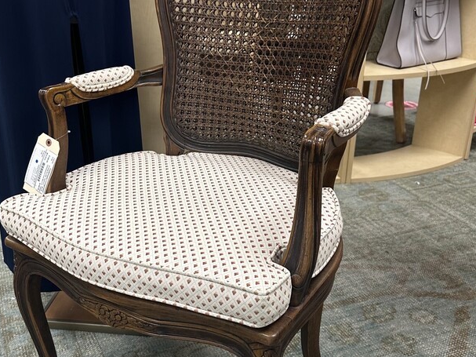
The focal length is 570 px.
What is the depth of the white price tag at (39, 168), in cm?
114.9
